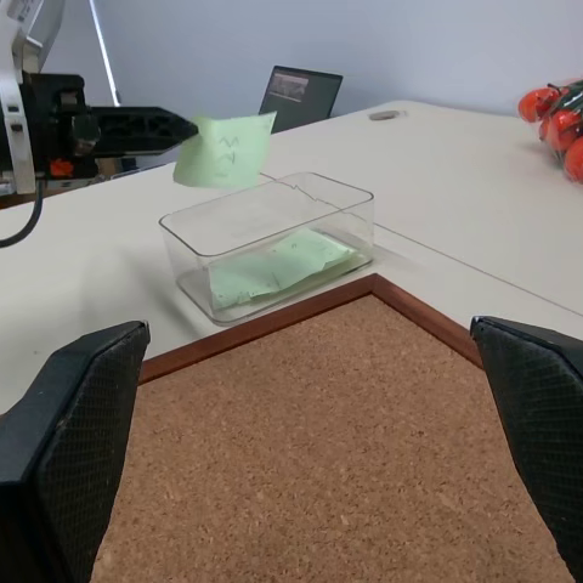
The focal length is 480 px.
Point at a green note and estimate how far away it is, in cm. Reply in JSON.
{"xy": [225, 157], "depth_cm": 30.6}
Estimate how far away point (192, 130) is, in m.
0.304
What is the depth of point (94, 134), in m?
0.265
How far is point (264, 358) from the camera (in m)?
0.278
